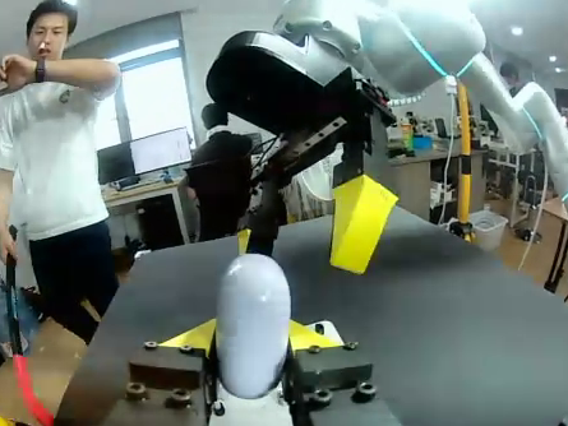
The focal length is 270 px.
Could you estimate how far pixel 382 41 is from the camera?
0.806 feet

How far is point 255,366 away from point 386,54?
1.032 feet

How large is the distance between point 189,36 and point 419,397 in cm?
314.1

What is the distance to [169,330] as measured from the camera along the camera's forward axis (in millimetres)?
322

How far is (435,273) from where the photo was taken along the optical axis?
1.213ft

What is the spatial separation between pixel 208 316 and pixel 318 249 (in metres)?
0.251

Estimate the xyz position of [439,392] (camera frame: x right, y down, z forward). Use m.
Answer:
(0.155, 0.165, 0.180)

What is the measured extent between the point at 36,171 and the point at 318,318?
32.69 inches

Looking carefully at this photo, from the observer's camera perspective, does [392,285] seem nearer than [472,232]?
Yes

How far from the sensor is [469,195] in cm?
89.5

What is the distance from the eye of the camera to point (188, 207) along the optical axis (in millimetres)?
2227

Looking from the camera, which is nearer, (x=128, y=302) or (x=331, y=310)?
(x=331, y=310)

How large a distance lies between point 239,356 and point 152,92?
119.81 inches

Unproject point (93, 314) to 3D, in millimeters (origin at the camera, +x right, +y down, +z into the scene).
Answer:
(-1360, 743, 1489)

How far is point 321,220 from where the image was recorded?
67.8 cm

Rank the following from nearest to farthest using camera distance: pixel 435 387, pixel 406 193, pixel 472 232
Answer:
1. pixel 435 387
2. pixel 472 232
3. pixel 406 193

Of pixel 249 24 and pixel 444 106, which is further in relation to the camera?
pixel 444 106

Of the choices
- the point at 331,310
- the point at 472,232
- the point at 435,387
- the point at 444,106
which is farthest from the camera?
the point at 444,106

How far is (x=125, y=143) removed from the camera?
83.07 inches

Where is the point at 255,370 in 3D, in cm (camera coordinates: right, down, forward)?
(-0.8, 5.5, 8.2)

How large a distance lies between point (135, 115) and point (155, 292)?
2724 mm

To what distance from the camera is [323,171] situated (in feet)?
3.881

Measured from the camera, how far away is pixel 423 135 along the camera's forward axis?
2432 mm
